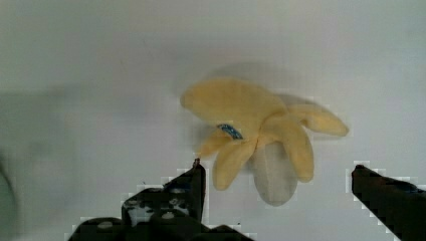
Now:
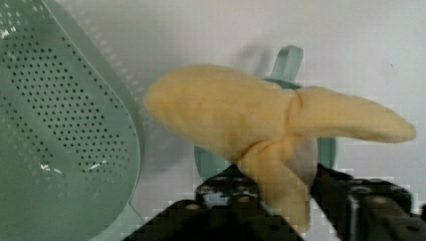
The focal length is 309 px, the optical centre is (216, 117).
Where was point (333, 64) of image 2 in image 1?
out of view
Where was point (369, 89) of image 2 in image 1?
out of view
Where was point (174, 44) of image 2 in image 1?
out of view
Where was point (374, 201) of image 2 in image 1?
on the gripper
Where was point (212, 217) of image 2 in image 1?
on the gripper
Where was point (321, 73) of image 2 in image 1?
out of view
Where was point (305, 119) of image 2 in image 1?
moved
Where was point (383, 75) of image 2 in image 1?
out of view
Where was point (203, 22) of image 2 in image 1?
out of view
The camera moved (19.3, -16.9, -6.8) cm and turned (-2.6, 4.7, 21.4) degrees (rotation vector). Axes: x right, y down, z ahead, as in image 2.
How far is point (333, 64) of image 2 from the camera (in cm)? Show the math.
Same point in image 1: out of view, so can't triangulate
Estimated depth ≈ 31.5 cm
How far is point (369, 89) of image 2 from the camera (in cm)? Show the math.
Same point in image 1: out of view, so can't triangulate
Estimated depth ≈ 31.5 cm
